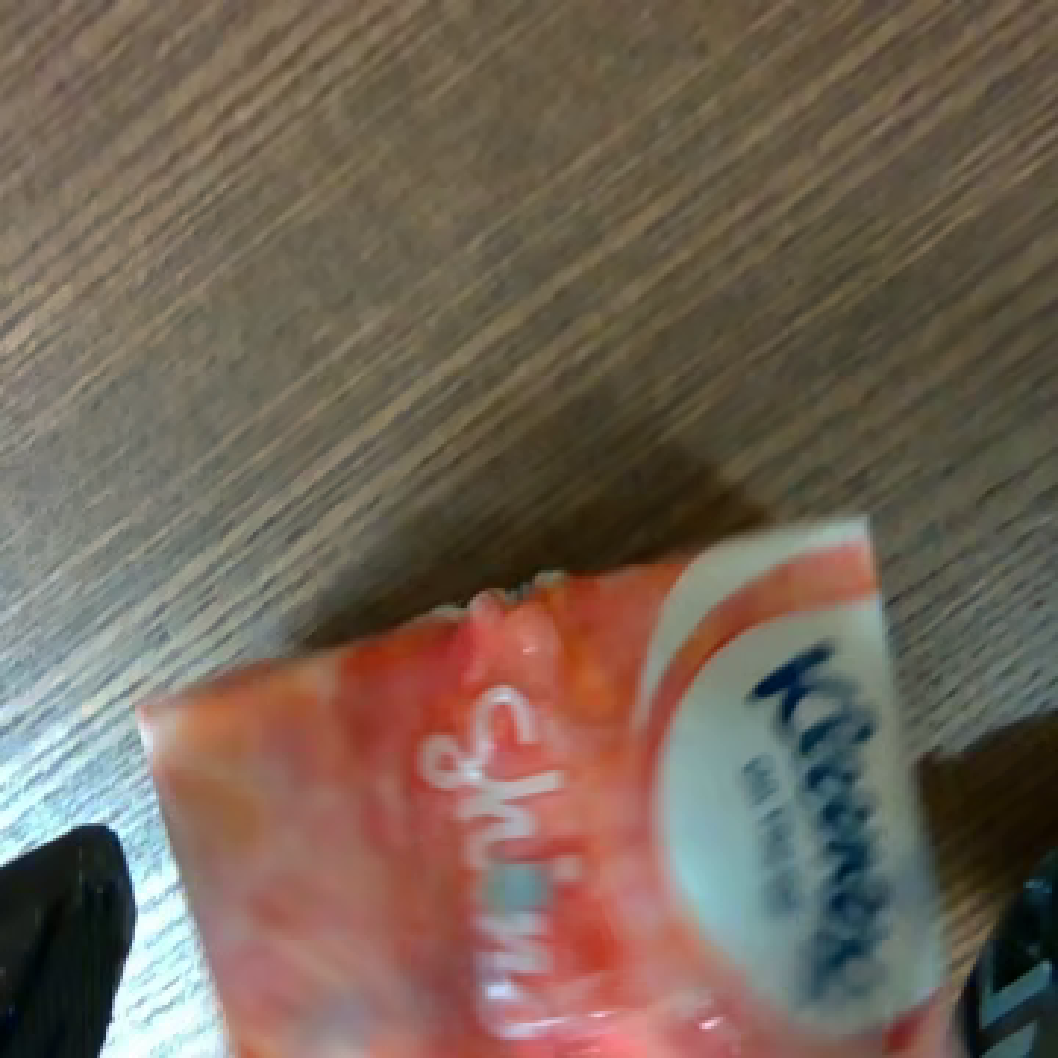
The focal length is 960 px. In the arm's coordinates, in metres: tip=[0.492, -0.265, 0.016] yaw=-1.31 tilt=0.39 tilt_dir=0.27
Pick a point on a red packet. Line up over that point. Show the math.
Red packet: pixel (545, 812)
Going straight down, the gripper lands at: (588, 876)
Error right in the image ≈ -0.004 m
Error up in the image ≈ 0.009 m
Image right, in the arm's axes = (cos(yaw), sin(yaw)) = (cos(-1.31), sin(-1.31)) = (0.258, -0.966)
Image up, in the arm's axes = (-sin(yaw), cos(yaw)) = (0.966, 0.258)
Move = error right × image right + error up × image up = -0.004 × (0.258, -0.966) + 0.009 × (0.966, 0.258) = (0.008, 0.006) m
Goal = tip + move = (0.492, -0.265) + (0.008, 0.006) = (0.500, -0.259) m
Length of the move = √(0.008² + 0.006²) = 0.010 m
Lined up before moving (within 0.02 m)? 0.010 < 0.02, so yes
